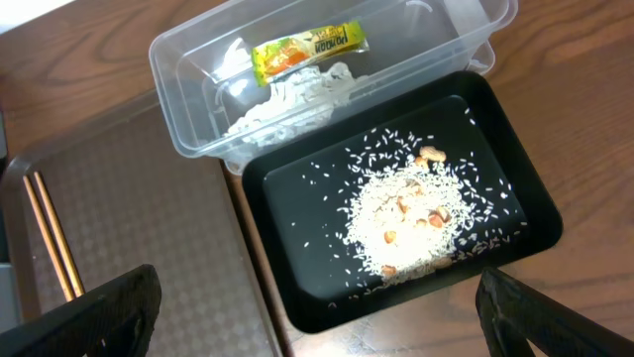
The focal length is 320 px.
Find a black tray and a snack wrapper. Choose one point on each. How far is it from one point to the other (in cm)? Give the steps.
Black tray: at (439, 110), depth ~ 35.8 cm
Snack wrapper: at (287, 54), depth ~ 36.6 cm
Offset in the image plane ~ 18.2 cm
Depth offset = 36.6 - 35.8 = 0.8 cm
Straight-line distance = sqrt(offset in the image plane**2 + depth offset**2) = sqrt(18.2**2 + 0.8**2) = 18.2 cm
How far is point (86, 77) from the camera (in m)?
0.447
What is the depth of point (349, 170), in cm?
36.4
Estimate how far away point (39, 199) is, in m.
0.425
